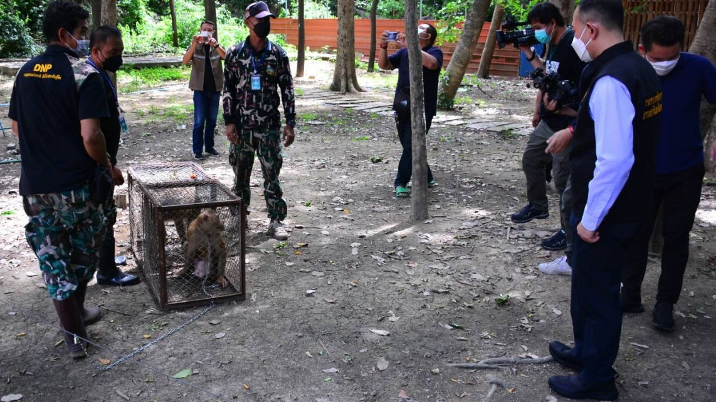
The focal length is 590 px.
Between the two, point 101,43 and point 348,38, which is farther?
point 348,38

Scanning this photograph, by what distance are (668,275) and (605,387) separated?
1.15 metres

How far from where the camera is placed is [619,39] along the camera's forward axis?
9.89 ft

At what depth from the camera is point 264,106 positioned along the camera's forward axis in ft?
17.7

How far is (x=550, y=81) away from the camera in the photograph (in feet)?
15.8

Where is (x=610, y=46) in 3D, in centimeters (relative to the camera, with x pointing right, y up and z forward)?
(128, 79, 301)

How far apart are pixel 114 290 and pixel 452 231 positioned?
3227mm

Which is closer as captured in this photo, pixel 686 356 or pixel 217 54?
pixel 686 356

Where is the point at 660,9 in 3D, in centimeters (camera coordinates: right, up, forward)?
(879, 559, 1728)

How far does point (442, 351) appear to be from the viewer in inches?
152

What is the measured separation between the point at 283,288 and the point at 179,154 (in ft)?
16.4

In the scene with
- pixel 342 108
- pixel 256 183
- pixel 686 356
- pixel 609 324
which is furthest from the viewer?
pixel 342 108

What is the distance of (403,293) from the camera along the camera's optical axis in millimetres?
4690

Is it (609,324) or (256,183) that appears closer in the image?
(609,324)

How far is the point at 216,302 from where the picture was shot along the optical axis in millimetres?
4440

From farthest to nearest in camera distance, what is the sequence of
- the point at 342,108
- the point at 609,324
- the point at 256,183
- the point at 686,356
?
the point at 342,108, the point at 256,183, the point at 686,356, the point at 609,324

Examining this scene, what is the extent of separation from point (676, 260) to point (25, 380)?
4.19 m

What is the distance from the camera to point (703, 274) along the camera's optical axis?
4949mm

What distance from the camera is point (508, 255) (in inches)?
213

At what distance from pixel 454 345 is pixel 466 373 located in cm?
33

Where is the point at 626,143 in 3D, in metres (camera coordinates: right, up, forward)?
(1.26, 0.27, 2.78)

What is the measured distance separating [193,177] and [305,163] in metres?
3.63

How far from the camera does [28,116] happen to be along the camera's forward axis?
3.43m
